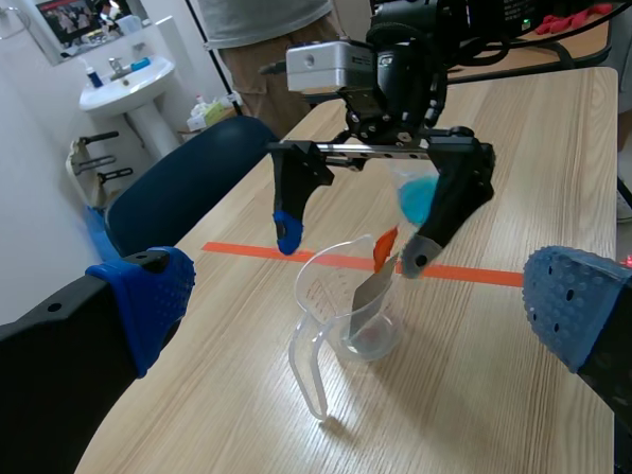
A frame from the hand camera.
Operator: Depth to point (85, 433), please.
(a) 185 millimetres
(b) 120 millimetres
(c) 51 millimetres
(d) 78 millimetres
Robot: (d)
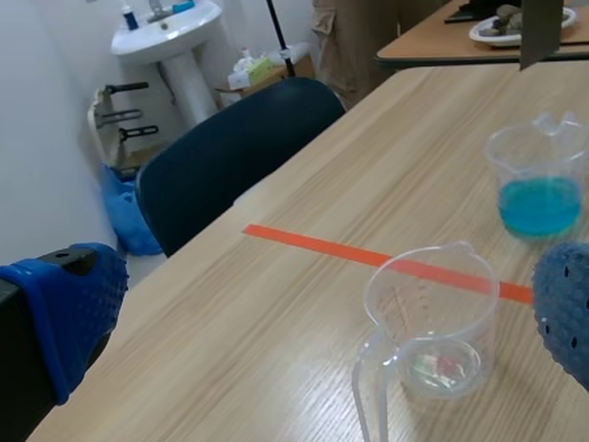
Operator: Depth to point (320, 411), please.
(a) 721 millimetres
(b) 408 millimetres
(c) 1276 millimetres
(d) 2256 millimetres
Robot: (b)
